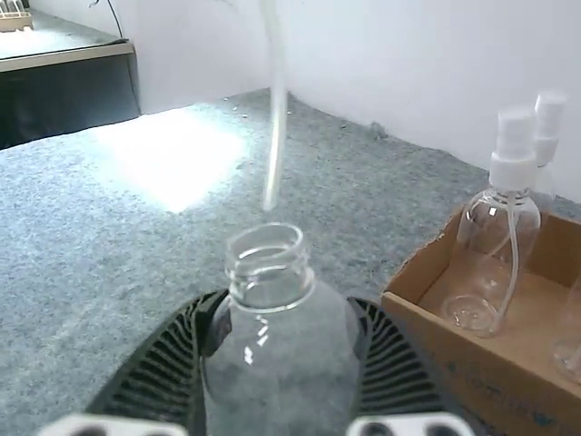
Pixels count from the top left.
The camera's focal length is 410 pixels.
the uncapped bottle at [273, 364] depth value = 0.102 m
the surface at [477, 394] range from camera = 0.249 m
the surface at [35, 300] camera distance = 0.327 m
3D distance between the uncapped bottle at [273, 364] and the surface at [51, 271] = 0.326 m
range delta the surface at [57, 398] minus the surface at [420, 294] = -0.082 m
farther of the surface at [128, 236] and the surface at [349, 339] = the surface at [128, 236]
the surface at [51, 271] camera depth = 0.354 m
